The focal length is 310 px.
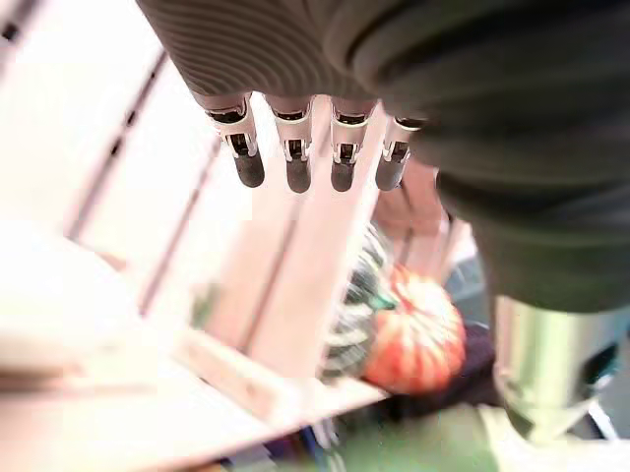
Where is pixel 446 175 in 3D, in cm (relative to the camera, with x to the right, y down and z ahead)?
(3.1, -1.9, 7.6)

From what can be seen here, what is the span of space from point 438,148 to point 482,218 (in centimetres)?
2.3

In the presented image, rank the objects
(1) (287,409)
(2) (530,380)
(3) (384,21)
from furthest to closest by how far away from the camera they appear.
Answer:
(1) (287,409)
(2) (530,380)
(3) (384,21)

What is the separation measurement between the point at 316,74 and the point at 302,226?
25.1 cm

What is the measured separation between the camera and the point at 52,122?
0.187 meters

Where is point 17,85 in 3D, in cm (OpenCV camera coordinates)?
(-16.8, -9.4, 16.9)

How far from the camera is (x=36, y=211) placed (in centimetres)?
19.2

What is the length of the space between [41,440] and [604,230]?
201 mm

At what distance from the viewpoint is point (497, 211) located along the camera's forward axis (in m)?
0.073

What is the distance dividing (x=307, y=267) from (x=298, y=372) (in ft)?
0.313

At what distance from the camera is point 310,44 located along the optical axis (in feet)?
0.203

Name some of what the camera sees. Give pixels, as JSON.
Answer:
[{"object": "orange pumpkin", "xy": [418, 329]}]

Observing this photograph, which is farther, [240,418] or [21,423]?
[240,418]

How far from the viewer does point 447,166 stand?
0.070 metres

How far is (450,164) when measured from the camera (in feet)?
0.224

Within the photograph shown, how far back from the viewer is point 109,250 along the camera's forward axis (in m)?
0.231

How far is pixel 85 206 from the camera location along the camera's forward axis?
0.694 feet

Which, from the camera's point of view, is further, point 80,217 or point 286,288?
point 286,288
